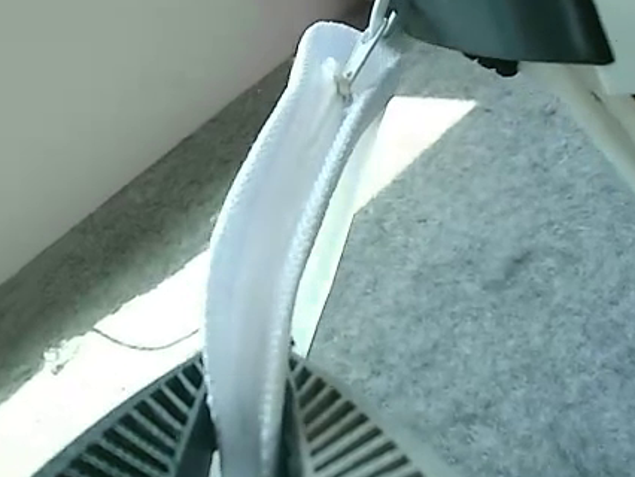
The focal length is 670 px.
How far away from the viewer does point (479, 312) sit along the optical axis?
0.351 m

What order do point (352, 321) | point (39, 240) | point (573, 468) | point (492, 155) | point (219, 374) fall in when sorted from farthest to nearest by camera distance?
point (39, 240) → point (492, 155) → point (352, 321) → point (573, 468) → point (219, 374)

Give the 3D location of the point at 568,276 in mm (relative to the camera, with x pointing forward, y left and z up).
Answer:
(352, -126, -19)

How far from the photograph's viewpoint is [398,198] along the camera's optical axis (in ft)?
1.454

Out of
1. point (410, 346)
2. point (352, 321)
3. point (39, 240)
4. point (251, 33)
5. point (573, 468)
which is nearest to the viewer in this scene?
point (573, 468)

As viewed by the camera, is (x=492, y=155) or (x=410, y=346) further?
(x=492, y=155)

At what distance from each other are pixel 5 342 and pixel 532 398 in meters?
0.350

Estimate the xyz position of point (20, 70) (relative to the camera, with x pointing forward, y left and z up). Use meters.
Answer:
(0.448, 0.203, 0.115)

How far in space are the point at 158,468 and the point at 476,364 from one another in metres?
0.253

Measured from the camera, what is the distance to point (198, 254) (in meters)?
0.465

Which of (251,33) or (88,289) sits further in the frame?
(251,33)

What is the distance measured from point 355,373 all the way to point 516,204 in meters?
0.143

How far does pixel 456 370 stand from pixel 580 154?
0.567 ft

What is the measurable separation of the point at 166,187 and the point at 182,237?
8.1 centimetres

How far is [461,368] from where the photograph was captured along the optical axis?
32.8 centimetres

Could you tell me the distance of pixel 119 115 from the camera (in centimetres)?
50.8

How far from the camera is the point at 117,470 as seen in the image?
9.2cm

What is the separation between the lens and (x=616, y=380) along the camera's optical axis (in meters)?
0.300

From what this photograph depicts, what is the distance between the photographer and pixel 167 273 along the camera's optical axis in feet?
1.509

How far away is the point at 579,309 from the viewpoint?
335mm

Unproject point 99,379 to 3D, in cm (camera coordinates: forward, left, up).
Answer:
(40.0, 13.3, -8.6)

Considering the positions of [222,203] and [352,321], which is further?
[222,203]

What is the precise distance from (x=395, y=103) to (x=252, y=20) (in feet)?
0.447
